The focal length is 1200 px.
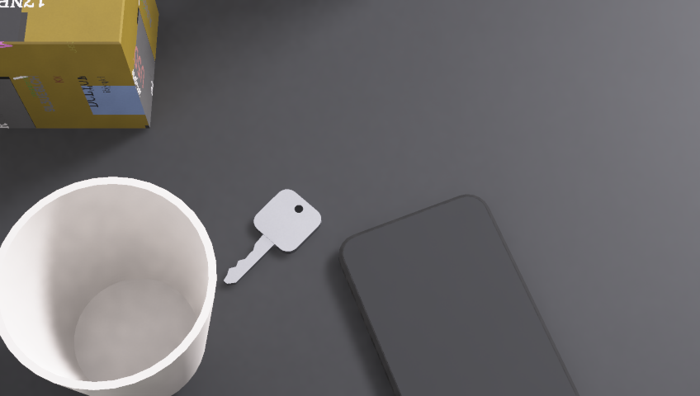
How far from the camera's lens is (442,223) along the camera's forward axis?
0.536 meters

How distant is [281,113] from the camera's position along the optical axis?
0.569m

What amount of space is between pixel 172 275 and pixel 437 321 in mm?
116

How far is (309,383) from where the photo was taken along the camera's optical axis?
0.516 meters

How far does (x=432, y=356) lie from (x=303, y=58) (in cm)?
16.2

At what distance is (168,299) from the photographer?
0.527 m

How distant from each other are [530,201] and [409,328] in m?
0.085

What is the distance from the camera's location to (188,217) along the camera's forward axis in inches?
18.26

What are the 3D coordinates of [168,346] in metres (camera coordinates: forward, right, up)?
(0.519, -0.078, -0.064)

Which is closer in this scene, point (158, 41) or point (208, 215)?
point (208, 215)

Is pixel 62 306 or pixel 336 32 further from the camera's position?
pixel 336 32

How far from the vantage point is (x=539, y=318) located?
519 mm

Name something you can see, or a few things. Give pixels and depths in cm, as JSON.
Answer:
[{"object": "cup", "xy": [108, 289], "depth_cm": 52.9}]

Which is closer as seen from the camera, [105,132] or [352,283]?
[352,283]

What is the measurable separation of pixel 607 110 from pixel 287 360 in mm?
192

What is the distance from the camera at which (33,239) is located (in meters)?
0.472

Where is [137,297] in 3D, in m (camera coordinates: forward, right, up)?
(0.528, -0.093, -0.044)

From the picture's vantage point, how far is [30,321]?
18.78 inches
